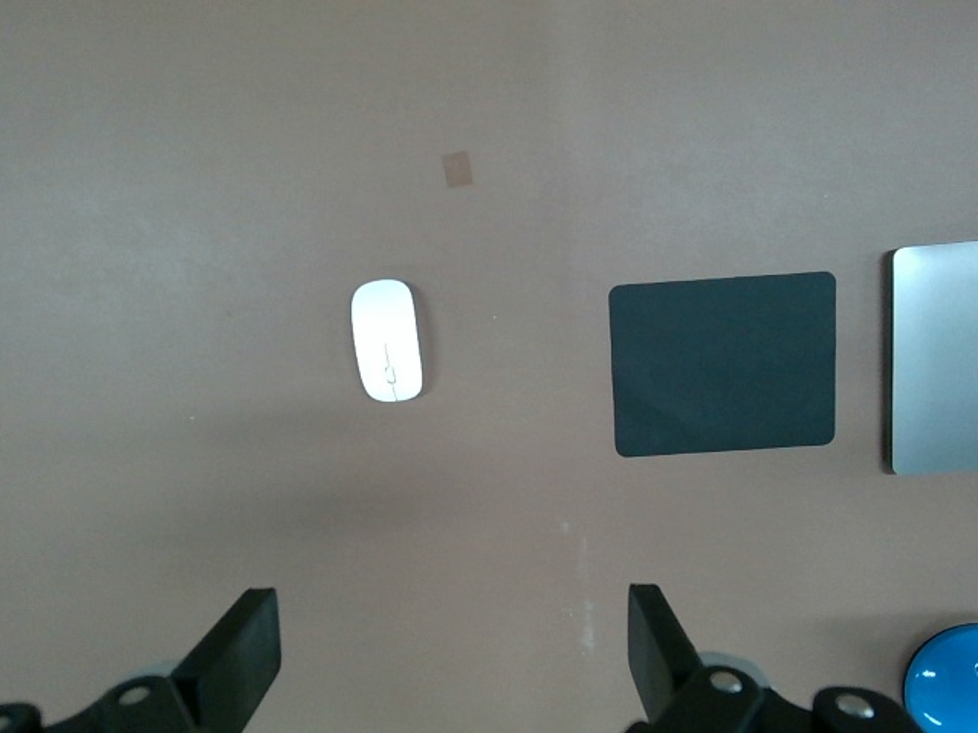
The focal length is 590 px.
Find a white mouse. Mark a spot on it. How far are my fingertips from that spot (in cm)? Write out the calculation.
Where the fingertips would meet: pixel (456, 596), depth ≈ 16.4 cm
White mouse: pixel (382, 312), depth ≈ 54.5 cm
Forward = object depth - fingertip depth = 54.5 - 16.4 = 38.1 cm
Right of the fingertips ≈ -9.2 cm
Down from the fingertips ≈ -11.8 cm
Total distance = √(forward² + right² + down²) = √(38.1² + (-9.2)² + (-11.8)²) = 40.9 cm
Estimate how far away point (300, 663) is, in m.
0.612
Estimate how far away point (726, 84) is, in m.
0.510
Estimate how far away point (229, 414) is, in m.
0.571
